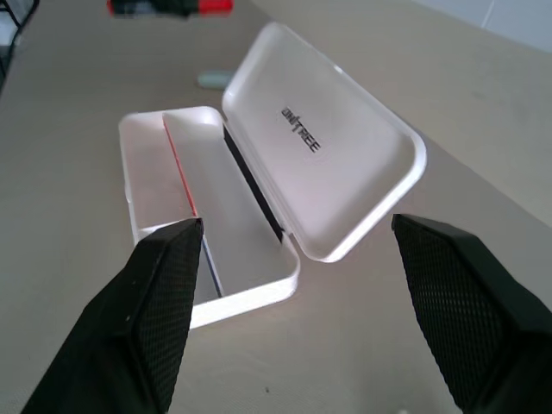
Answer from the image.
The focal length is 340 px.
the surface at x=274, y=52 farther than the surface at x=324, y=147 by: 0.059 m
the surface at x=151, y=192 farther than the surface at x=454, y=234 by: 0.182 m
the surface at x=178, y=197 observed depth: 0.257 m
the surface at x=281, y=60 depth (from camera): 0.286 m
